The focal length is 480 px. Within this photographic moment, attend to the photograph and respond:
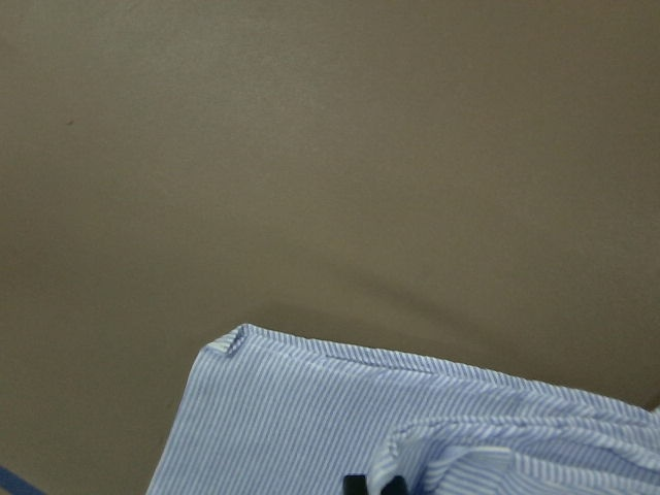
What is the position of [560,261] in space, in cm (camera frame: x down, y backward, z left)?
(0.7, -21.4, -10.3)

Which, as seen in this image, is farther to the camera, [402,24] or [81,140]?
[81,140]

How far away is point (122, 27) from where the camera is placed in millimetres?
250

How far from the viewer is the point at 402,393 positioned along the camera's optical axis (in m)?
0.22

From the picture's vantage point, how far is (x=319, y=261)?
22.9 centimetres

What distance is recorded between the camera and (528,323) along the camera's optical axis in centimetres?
21.4

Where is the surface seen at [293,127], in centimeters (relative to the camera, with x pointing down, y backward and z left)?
(-5.8, -23.4, 1.9)

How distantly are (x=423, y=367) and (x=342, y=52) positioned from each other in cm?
15.5

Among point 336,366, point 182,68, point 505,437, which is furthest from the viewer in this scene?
point 182,68

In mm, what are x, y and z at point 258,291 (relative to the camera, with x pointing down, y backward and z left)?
(22, -232, 36)

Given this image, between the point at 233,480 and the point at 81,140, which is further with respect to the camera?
the point at 81,140

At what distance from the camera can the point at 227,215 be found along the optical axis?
0.779 ft

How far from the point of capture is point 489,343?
0.21m

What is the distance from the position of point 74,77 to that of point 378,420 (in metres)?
0.23

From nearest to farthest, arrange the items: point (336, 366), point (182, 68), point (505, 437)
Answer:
point (505, 437)
point (336, 366)
point (182, 68)

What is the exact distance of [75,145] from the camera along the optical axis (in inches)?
9.91

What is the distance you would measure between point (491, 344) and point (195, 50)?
0.20 m

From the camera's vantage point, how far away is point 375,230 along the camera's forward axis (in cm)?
22.6

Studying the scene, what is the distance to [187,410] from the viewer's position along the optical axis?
0.23 m

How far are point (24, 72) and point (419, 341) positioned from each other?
0.25m

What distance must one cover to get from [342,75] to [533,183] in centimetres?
10.3

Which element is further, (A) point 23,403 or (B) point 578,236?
(A) point 23,403

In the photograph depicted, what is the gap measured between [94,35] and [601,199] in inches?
10.46
